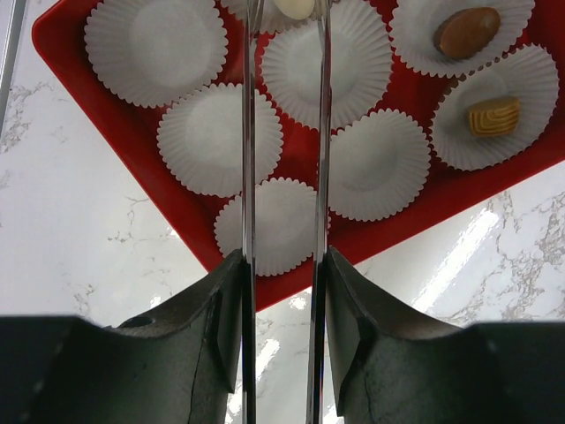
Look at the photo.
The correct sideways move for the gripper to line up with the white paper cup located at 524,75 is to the right.
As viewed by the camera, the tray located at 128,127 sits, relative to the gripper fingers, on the left.
